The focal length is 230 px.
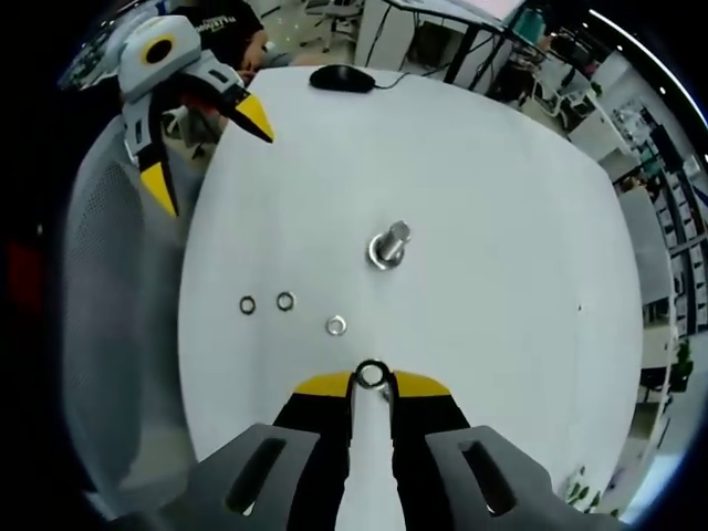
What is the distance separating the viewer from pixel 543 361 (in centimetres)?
24.4

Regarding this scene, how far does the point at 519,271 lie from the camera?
0.269m

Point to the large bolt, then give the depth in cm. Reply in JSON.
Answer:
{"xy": [387, 243], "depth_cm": 19.8}

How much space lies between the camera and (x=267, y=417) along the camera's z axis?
0.189 m

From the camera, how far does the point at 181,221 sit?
231 millimetres

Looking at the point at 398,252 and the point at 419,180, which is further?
the point at 419,180

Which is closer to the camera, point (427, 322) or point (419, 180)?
point (427, 322)

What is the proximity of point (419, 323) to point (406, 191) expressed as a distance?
155 mm

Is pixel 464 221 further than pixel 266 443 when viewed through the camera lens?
Yes

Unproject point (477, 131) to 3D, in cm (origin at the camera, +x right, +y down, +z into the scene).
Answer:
(20.5, -24.9, 33.0)

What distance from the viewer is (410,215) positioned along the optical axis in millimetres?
263

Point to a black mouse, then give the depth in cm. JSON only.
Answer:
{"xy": [343, 79], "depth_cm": 29.3}

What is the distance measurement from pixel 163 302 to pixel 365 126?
34.9cm

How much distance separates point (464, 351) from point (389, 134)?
29.9cm

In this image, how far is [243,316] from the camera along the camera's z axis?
21.1cm

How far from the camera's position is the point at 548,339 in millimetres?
253

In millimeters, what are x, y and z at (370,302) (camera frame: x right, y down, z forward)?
(7, 32, 232)

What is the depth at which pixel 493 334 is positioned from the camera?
242 mm

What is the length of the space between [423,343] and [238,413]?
0.209 meters

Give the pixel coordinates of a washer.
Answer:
(371,374)
